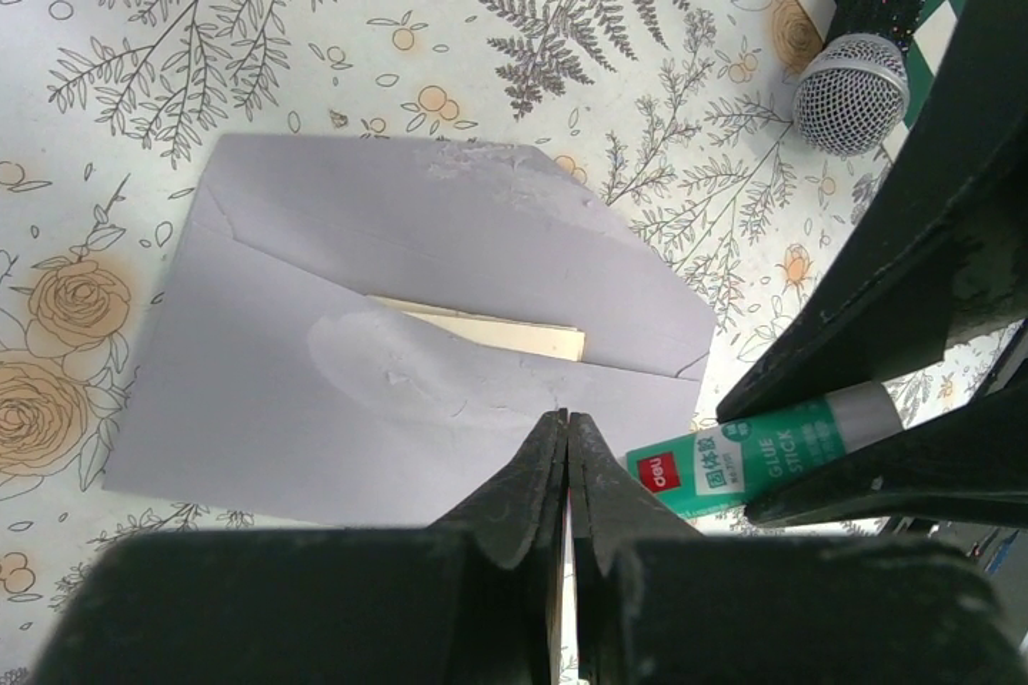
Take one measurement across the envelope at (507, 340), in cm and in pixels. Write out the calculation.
Real span ≈ 22.4 cm
Edges: (159, 316), (706, 354)
Span in pixels = sqrt((706 - 159)^2 + (354 - 316)^2) = 548 px
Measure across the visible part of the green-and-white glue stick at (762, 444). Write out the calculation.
Real span ≈ 1.5 cm
Edges: (755, 417), (774, 483)
Span in pixels = sqrt((774 - 755)^2 + (483 - 417)^2) = 69 px
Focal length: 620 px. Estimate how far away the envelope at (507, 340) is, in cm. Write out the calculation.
Distance from the camera = focal length * real span / span in pixels = 620 * 22.4 / 548 = 25.3 cm
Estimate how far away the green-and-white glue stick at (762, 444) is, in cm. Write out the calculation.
Distance from the camera = focal length * real span / span in pixels = 620 * 1.5 / 69 = 13.5 cm
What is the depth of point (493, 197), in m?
0.251
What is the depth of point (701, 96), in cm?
29.0
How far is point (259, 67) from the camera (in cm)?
21.8
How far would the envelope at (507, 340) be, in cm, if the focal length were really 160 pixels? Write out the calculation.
Distance from the camera = focal length * real span / span in pixels = 160 * 22.4 / 548 = 6.5 cm
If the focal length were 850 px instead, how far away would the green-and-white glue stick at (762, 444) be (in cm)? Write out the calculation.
Distance from the camera = focal length * real span / span in pixels = 850 * 1.5 / 69 = 18.5 cm
